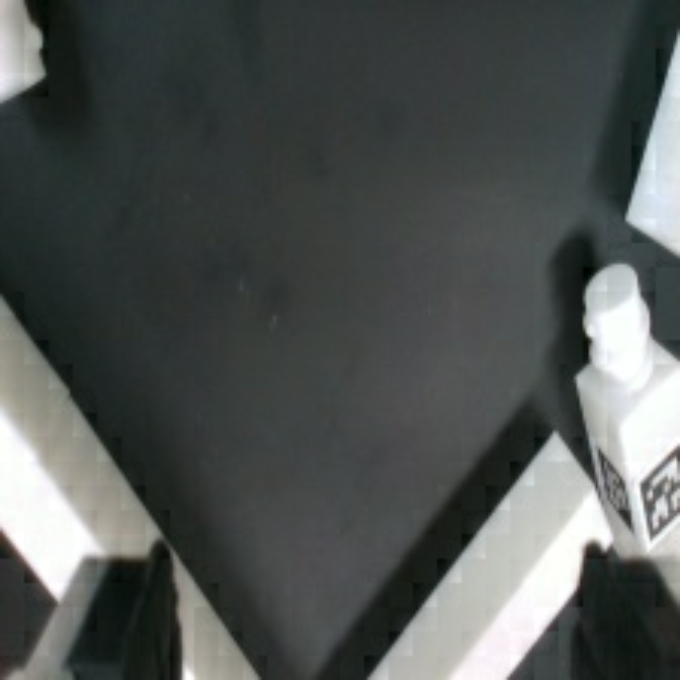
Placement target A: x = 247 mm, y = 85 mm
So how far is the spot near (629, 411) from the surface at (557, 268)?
Approx. 4.4 cm
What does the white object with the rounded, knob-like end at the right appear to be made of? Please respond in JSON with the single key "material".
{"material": "plastic"}
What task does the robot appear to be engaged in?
Possibly assembling white parts
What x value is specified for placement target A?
The x value specified for placement target A is 247 mm.
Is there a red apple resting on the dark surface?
No
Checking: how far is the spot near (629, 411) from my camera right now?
Approx. 20.1 cm
